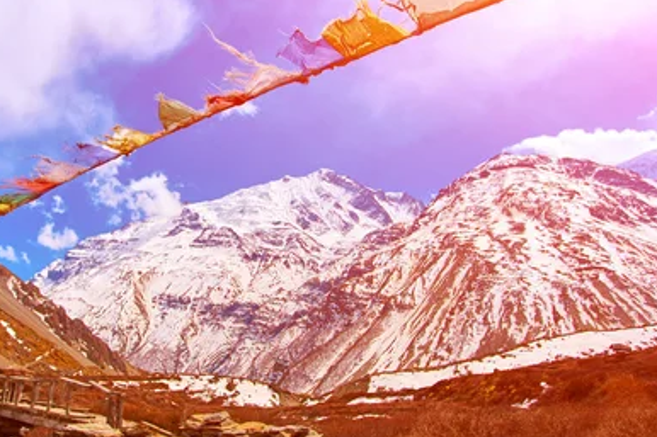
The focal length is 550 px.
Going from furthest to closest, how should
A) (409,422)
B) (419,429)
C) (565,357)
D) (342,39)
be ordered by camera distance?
(565,357) > (409,422) > (419,429) > (342,39)

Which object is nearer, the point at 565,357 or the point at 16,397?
the point at 16,397

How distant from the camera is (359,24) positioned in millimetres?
2862

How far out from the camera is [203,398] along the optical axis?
47.1m

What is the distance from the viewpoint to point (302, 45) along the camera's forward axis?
2.92 m

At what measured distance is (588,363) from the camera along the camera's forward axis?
36927 mm

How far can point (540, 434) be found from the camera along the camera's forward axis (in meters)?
10.5

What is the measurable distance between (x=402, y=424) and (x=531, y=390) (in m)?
13.1

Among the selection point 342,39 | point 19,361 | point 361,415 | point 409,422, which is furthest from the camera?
point 19,361

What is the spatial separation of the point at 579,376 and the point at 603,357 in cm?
1299

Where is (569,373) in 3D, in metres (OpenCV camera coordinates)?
(13.38, 8.70, 31.89)

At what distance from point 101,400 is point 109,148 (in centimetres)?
3592

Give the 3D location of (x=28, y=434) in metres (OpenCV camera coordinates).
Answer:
(-15.28, 10.96, 26.41)

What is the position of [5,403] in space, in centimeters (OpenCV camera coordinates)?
(-1155, 663, 1855)

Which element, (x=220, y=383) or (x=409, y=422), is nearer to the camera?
(x=409, y=422)

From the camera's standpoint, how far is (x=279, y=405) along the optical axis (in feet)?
163

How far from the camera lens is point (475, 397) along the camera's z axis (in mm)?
32466

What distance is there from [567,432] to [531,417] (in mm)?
1702

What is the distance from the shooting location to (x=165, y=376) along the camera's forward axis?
55.0 metres

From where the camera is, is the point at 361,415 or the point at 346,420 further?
the point at 361,415

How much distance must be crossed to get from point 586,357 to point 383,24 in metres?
45.9

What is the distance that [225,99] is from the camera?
298cm

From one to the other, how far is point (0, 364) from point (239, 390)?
98.4 ft
